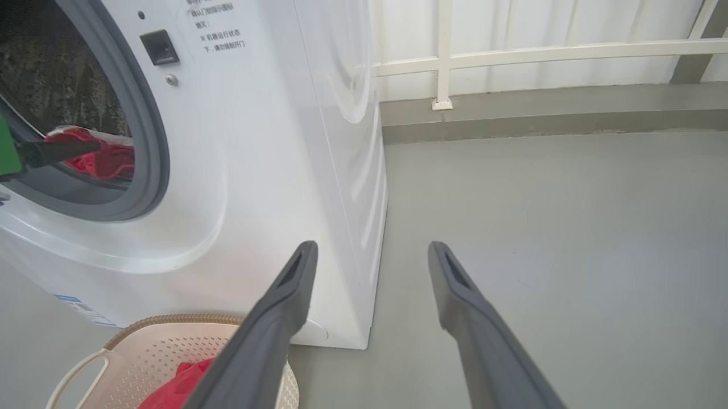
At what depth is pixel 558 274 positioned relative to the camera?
1.585 ft

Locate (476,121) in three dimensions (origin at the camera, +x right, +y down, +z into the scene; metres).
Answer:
(0.361, -0.263, 0.880)

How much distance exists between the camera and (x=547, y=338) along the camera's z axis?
0.400 meters

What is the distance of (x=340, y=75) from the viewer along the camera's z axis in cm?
29.4

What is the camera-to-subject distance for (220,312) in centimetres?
38.9

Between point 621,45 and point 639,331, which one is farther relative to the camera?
point 621,45

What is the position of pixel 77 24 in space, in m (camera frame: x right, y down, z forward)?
(-0.201, -0.127, 0.180)

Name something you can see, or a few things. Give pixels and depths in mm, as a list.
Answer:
- white railing (444,56): 835 mm

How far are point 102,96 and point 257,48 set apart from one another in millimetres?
517

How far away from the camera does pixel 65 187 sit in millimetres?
336

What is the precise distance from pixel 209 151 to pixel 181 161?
3.8cm

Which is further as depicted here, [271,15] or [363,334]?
[363,334]

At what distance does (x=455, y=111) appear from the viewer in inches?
36.65

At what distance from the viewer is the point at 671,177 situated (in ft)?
2.085

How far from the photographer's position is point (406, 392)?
374 millimetres

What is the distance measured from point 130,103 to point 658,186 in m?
0.967

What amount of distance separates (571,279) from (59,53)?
92.9 cm

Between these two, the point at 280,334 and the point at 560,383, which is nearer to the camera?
the point at 280,334
